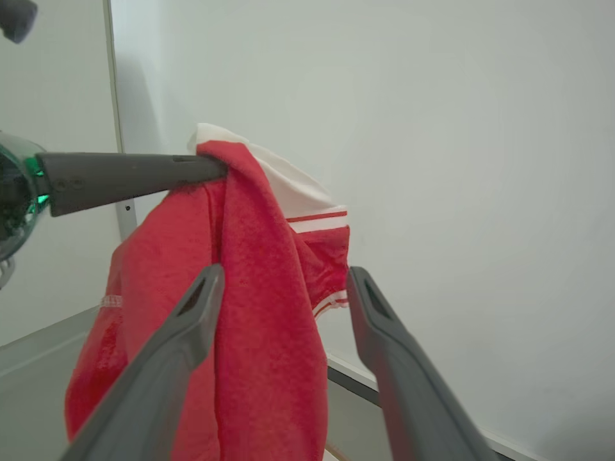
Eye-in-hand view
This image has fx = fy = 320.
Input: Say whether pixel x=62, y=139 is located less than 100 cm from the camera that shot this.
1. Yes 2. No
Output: 1
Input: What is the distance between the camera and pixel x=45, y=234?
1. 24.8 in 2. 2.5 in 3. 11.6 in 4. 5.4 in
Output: 1
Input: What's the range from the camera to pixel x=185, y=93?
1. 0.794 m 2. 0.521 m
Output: 1
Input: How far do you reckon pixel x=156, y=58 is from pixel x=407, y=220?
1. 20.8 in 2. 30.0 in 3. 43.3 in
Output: 2
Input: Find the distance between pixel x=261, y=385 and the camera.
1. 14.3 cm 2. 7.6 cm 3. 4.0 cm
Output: 1
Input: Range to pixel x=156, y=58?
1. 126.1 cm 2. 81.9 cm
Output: 2
